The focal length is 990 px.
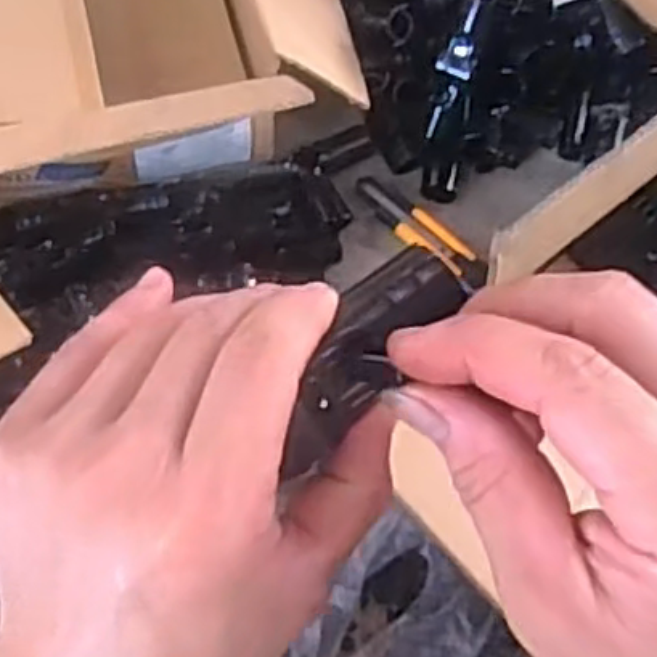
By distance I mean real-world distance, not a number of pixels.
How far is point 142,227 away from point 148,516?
565 mm

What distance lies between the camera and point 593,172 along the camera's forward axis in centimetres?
62.0

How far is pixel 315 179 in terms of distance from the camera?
0.859m

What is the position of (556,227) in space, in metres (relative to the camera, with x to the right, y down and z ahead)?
(0.139, -0.065, 0.634)

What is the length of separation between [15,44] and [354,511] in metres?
0.589

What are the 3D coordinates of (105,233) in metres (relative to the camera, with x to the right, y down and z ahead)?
(-0.179, -0.076, 0.776)

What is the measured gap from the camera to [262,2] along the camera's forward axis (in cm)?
77.0

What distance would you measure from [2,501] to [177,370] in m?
0.060

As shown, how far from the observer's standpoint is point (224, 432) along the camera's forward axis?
255 mm

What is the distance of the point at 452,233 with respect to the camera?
2.907ft

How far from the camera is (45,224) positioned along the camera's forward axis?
763 mm

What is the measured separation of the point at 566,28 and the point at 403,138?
0.546 feet

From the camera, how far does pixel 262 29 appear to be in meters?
0.762

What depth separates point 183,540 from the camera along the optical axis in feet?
0.801

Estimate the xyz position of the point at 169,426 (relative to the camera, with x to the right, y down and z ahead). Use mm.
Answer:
(-42, 25, 260)

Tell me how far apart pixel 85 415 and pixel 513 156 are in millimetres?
700

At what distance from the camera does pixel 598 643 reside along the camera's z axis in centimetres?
25.3

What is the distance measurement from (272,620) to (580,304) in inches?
4.62
